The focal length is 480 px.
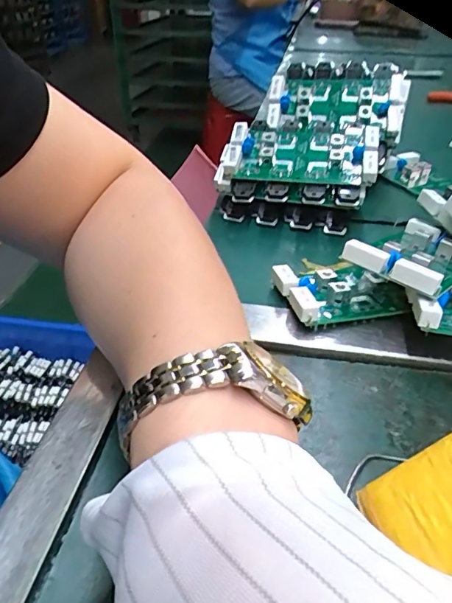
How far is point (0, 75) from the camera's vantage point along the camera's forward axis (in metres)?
0.223

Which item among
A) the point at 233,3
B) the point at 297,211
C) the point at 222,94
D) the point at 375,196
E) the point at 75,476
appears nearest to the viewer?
the point at 75,476

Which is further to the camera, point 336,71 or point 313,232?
point 336,71

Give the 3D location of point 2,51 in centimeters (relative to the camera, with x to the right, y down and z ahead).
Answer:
(-10.4, -11.6, 22.5)

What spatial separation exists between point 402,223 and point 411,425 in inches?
7.34

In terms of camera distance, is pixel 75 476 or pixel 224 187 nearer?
pixel 75 476

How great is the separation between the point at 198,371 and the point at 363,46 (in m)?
1.034

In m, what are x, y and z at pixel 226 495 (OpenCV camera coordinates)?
(0.000, 0.046, 0.116)

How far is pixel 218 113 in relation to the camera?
6.030 feet

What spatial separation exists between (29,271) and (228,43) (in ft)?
3.441

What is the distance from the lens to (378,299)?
0.278 m

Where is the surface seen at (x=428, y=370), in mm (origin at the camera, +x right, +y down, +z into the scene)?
(103, 35, 246)

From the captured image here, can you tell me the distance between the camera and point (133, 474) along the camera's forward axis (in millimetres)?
129

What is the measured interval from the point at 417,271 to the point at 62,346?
103.3 cm

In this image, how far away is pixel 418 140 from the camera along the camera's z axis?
0.461 meters

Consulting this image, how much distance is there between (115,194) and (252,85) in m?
1.509

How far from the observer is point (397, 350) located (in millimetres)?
249

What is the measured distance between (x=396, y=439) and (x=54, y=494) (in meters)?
0.144

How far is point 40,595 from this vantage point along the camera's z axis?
0.160 metres

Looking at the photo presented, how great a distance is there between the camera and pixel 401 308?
0.267 meters

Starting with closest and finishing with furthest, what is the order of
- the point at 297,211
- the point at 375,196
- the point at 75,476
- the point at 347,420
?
the point at 75,476 < the point at 347,420 < the point at 297,211 < the point at 375,196

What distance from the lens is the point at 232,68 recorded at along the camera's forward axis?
1691 millimetres
